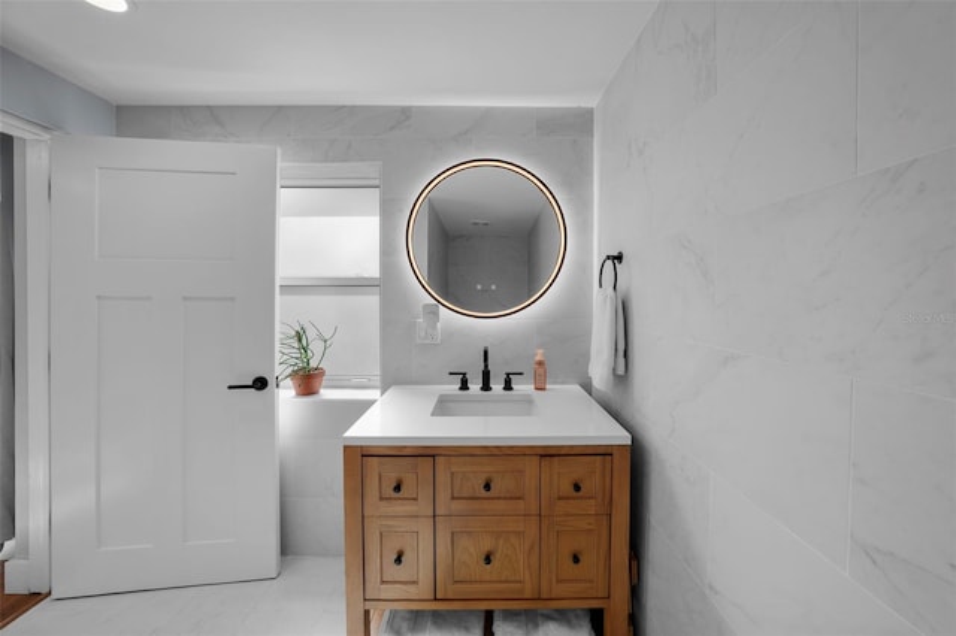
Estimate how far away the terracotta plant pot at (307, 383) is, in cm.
247.9
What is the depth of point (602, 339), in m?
1.895
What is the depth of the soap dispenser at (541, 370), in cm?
234.2
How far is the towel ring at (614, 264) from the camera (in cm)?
194.9
